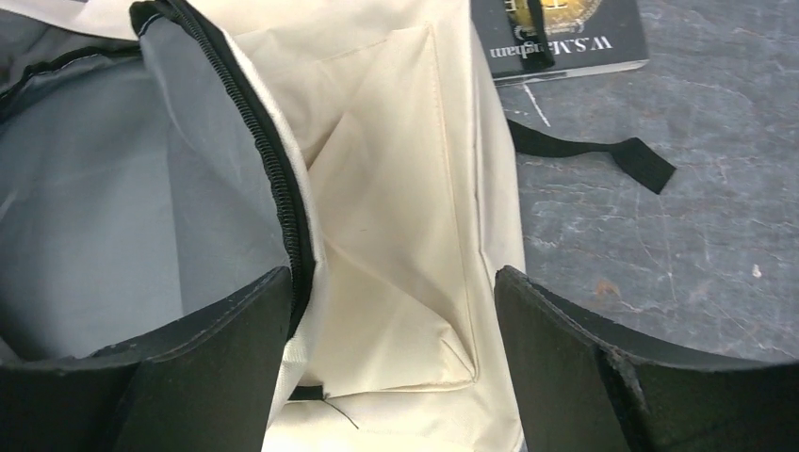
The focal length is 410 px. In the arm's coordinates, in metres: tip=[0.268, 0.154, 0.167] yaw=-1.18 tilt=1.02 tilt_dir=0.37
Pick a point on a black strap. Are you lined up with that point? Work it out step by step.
Black strap: at (636, 159)
Where the gripper would land if lowered vertically: (388, 276)
Error right in the image ≈ 0.199 m
Error up in the image ≈ 0.095 m
Image right, in the arm's axes = (cos(yaw), sin(yaw)) = (cos(-1.18), sin(-1.18)) = (0.381, -0.925)
Image up, in the arm's axes = (-sin(yaw), cos(yaw)) = (0.925, 0.381)
Move = error right · image right + error up · image up = 0.199 · (0.381, -0.925) + 0.095 · (0.925, 0.381) = (0.164, -0.148) m
Goal = tip + move = (0.268, 0.154) + (0.164, -0.148) = (0.432, 0.006) m
Distance to move = √(0.164² + (-0.148)²) = 0.221 m
Lined up (within 0.02 m)? 0.221 ≥ 0.02, so no
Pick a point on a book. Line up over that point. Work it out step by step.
Book: at (592, 41)
Where the gripper would land if lowered vertically: (388, 276)
Error right in the image ≈ 0.158 m
Error up in the image ≈ 0.183 m
Image right, in the arm's axes = (cos(yaw), sin(yaw)) = (cos(-1.18), sin(-1.18)) = (0.381, -0.925)
Image up, in the arm's axes = (-sin(yaw), cos(yaw)) = (0.925, 0.381)
Move = error right · image right + error up · image up = 0.158 · (0.381, -0.925) + 0.183 · (0.925, 0.381) = (0.229, -0.076) m
Goal = tip + move = (0.268, 0.154) + (0.229, -0.076) = (0.497, 0.078) m
Distance to move = √(0.229² + (-0.076)²) = 0.241 m
Already lined up (within 0.02 m)? 0.241 ≥ 0.02, so no
